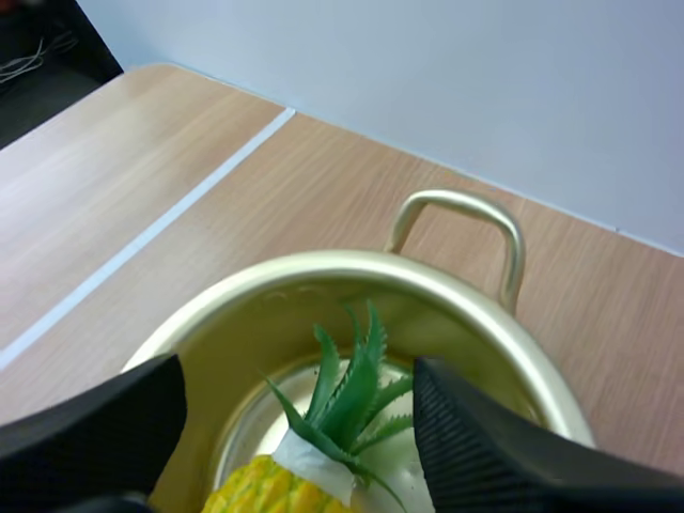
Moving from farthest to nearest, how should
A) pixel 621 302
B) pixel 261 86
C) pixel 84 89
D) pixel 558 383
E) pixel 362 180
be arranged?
pixel 84 89
pixel 261 86
pixel 362 180
pixel 621 302
pixel 558 383

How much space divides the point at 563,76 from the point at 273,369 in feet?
0.659

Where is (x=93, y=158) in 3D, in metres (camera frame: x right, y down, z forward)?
(-0.220, -0.089, 0.359)

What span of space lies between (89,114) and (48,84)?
92.46 inches

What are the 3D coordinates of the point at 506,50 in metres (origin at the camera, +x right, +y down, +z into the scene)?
(0.081, -0.106, 0.206)

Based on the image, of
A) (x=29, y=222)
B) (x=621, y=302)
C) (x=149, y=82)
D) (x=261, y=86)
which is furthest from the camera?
(x=149, y=82)

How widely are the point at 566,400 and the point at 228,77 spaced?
0.393 m

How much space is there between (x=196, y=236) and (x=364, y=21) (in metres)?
0.177

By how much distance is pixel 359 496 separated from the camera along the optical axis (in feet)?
0.593

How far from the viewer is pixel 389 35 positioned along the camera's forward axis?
0.244 meters

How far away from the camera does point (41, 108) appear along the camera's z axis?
80.63 inches

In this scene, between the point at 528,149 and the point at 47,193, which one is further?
the point at 47,193

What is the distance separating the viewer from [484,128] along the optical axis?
0.251 m

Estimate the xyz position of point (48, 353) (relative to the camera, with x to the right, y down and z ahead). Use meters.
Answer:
(-0.180, 0.056, 0.250)

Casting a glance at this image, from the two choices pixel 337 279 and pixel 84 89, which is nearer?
pixel 337 279

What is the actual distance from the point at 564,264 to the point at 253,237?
7.66 inches

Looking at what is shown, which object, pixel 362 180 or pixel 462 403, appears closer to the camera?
pixel 462 403

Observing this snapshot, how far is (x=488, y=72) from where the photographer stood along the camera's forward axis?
221 mm

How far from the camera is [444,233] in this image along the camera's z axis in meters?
0.262

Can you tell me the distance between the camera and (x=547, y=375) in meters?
0.130

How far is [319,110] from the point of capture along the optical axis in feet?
1.126

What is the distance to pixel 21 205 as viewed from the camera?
33.4cm

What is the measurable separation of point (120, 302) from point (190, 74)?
0.877 ft
